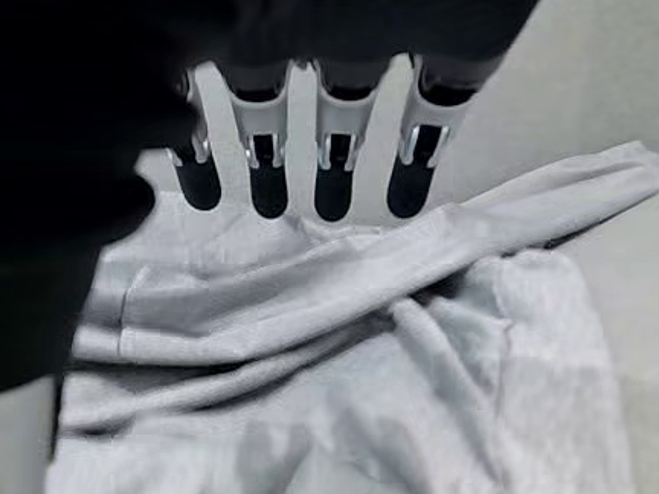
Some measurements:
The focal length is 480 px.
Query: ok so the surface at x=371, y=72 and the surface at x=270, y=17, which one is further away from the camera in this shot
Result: The surface at x=371, y=72
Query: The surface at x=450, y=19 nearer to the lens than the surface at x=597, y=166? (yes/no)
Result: Yes
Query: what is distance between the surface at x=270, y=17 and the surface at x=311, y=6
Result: About 0.6 centimetres
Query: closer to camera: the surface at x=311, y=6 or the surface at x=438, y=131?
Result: The surface at x=311, y=6
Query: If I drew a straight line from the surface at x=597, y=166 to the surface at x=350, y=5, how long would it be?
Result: About 46.0 centimetres
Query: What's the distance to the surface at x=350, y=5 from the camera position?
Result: About 7.0 centimetres
